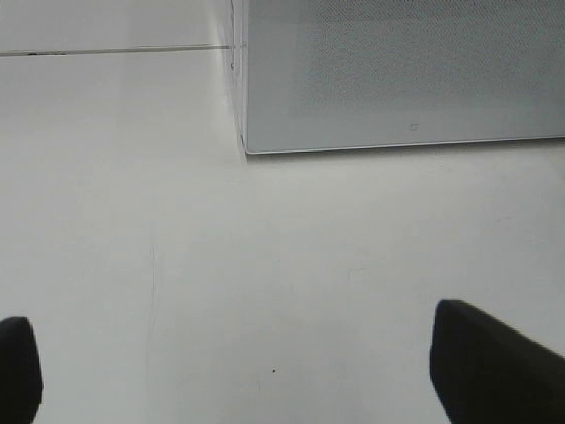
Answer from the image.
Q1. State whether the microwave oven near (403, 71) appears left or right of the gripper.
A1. right

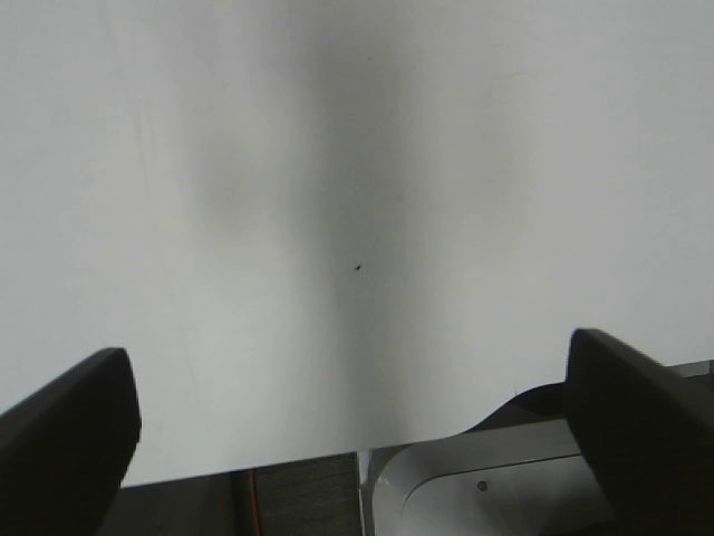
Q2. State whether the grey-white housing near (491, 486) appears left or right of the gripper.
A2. right

